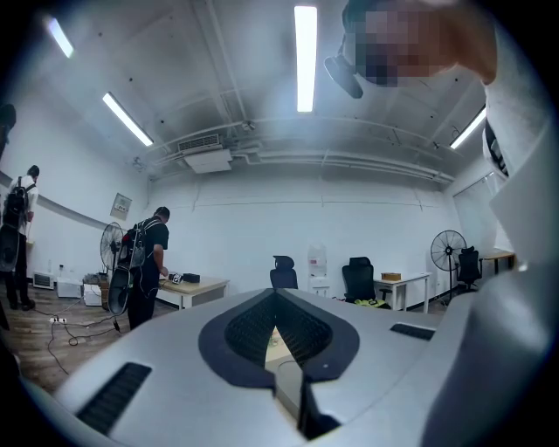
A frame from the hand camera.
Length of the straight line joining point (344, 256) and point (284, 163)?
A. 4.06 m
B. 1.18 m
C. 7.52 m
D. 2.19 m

D

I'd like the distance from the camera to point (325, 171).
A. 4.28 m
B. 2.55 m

B

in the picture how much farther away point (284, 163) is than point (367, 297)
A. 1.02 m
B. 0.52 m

A

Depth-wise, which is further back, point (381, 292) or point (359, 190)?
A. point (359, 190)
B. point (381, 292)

A

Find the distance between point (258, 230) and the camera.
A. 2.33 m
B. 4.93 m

A

